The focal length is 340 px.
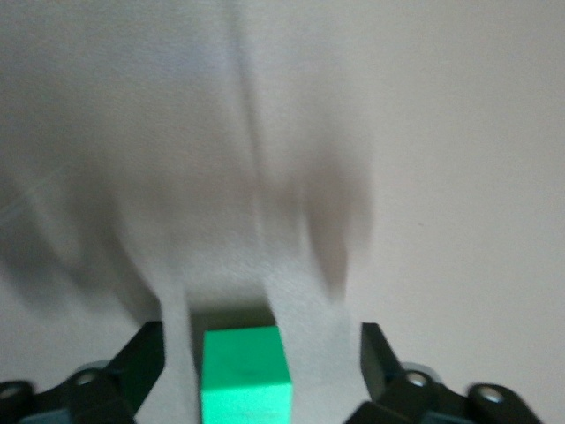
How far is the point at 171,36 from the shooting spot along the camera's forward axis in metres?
0.120

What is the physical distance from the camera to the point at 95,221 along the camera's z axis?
0.136 meters

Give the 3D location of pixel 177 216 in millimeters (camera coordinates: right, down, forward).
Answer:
(-45, 0, 141)

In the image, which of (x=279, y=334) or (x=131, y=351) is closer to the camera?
(x=131, y=351)

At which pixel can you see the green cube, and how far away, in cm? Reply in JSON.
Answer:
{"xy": [244, 374], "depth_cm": 13.3}

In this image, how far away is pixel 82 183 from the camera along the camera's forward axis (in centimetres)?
13.1

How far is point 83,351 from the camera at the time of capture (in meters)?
0.153

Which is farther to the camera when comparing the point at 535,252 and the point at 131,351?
the point at 535,252

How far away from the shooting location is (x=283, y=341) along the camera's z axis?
0.170 metres

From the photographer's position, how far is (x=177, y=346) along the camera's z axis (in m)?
0.160

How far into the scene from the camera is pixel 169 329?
0.156 metres

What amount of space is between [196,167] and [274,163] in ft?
0.102

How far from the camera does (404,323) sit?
18.0cm

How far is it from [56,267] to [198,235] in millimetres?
58

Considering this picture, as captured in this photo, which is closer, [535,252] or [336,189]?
[336,189]

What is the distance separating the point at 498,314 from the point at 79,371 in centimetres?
20.1

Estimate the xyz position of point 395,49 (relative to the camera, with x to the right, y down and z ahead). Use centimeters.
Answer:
(4.4, -6.6, 13.5)

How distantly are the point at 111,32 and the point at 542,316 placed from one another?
0.253m
